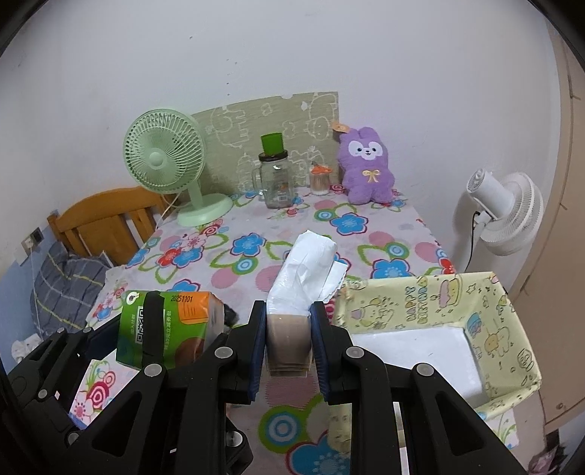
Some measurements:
**Question:** Depth reading at the spot at (x=165, y=140)? (in centimeters) Answer in a sentence.
**Answer:** The range from the camera to the spot at (x=165, y=140) is 41.5 centimeters.

**Question:** Could you check if the spot at (x=176, y=180) is closer to the camera than 20 centimeters? Yes or no?
**Answer:** no

**Question:** Tell me the distance between the camera and the spot at (x=168, y=267). (in centimeters) Answer in a sentence.
**Answer:** From the lens, the spot at (x=168, y=267) is about 44.5 centimeters away.

**Question:** Which is farther out, the spot at (x=192, y=324) or the spot at (x=424, y=128)? Answer in a sentence.
**Answer:** Of the spot at (x=192, y=324) and the spot at (x=424, y=128), the camera is farther from the spot at (x=424, y=128).

**Question:** Work out how far the spot at (x=165, y=140) is from the spot at (x=459, y=125). (in centimeters) Answer in a sentence.
**Answer:** A string stretched from the spot at (x=165, y=140) to the spot at (x=459, y=125) would measure 83.7 centimeters.

